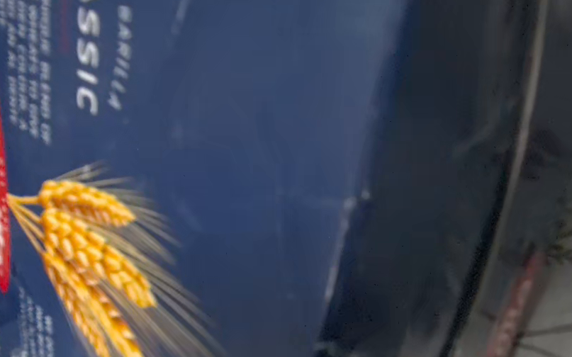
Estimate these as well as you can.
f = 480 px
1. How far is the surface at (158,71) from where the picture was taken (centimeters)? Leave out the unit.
7.1
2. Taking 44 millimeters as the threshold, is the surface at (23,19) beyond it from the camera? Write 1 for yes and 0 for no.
1
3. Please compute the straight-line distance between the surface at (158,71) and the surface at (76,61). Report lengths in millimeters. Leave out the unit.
23
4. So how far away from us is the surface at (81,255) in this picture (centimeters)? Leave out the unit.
9.3
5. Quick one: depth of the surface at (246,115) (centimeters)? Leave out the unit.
5.9
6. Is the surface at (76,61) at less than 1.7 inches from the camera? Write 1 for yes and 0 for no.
0
